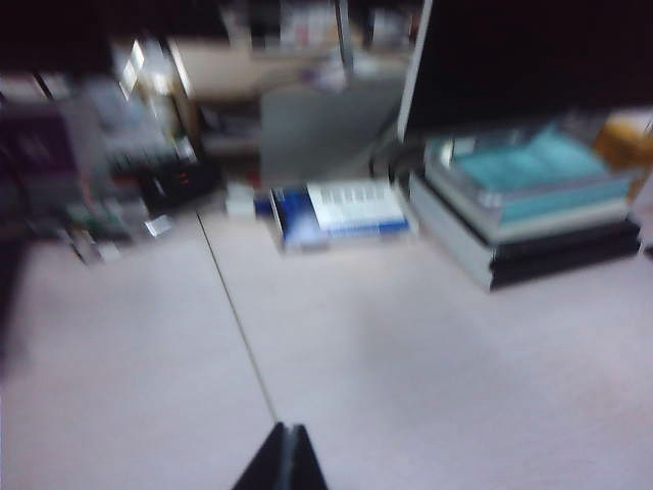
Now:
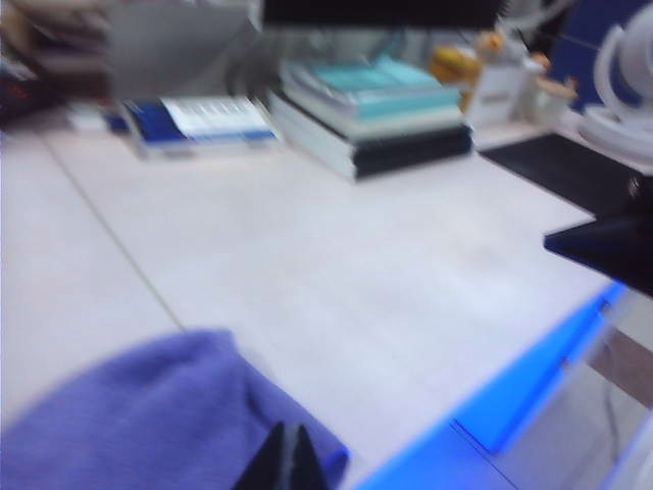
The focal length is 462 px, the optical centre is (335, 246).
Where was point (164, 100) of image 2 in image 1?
[310, 186]
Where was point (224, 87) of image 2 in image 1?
[366, 168]
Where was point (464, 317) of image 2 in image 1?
out of view
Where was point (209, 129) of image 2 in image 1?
[346, 221]
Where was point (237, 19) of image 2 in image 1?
[386, 104]
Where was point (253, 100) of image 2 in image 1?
[394, 183]
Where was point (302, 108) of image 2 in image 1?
[442, 197]
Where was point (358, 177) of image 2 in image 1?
[495, 285]
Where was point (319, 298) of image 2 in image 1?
[435, 454]
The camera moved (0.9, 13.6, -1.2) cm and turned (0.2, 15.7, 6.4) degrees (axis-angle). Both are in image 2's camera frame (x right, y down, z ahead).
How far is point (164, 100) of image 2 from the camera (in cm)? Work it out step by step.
Match in image 1: (310, 186)
Lens distortion: small
Corrected for the turn = (310, 186) rotated by (-0.2, -15.7, -6.4) degrees = (171, 195)
Shift in y = 195 - 100 = 95 px
Pixels from centre = 195 - 246 = -51 px
Depth = (focal length × move down - pixels from centre × move ahead) / shift = (462 × 13.6 - (-51) × (-1.2)) / 95 = (6283.2 - 61.2) / 95 = 6222 / 95 = 65.5 cm
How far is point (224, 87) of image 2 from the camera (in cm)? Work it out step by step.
Match in image 1: (366, 168)
Lens distortion: small
Corrected for the turn = (366, 168) rotated by (-0.2, -15.7, -6.4) degrees = (229, 172)
Shift in y = 172 - 87 = 85 px
Pixels from centre = 172 - 246 = -74 px
Depth = (focal length × move down - pixels from centre × move ahead) / shift = (462 × 13.6 - (-74) × (-1.2)) / 85 = (6283.2 - 88.8) / 85 = 6194.4 / 85 = 72.9 cm
